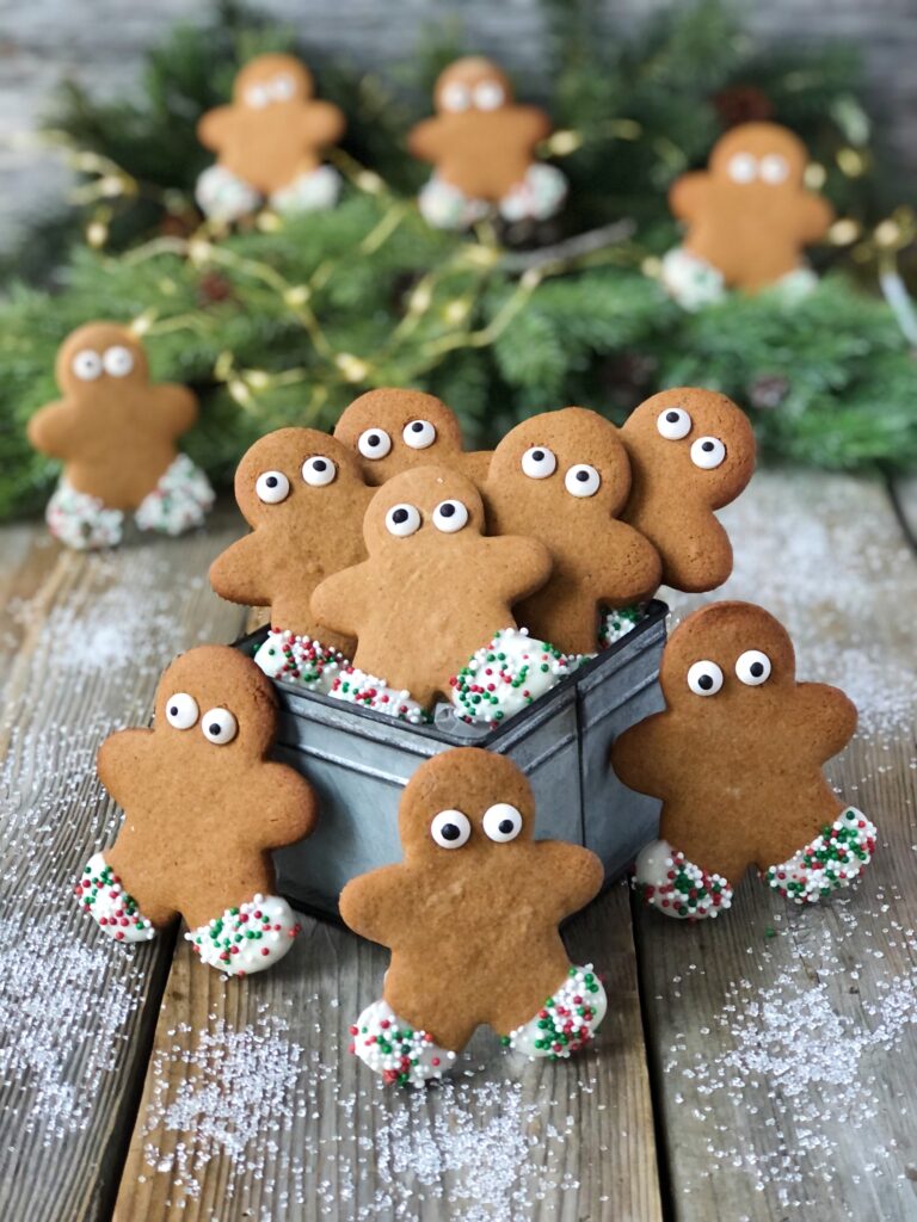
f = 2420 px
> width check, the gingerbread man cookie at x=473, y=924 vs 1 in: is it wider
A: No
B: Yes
B
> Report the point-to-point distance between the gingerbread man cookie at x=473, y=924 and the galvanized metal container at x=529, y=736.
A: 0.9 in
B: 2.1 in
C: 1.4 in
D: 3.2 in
B
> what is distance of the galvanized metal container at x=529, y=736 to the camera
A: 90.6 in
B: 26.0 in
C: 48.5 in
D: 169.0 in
B
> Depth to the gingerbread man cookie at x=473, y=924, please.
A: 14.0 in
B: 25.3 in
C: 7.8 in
B
